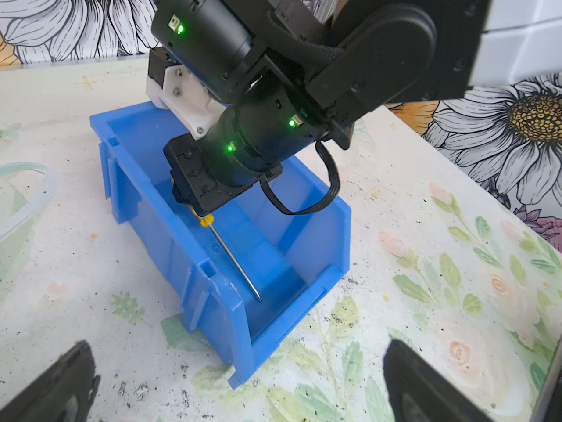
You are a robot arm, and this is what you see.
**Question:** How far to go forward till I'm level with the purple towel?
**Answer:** I can't tell, because I don't see any purple towel.

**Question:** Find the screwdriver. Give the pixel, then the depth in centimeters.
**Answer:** 236,263, 34cm

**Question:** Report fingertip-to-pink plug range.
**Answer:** I don't see a pink plug.

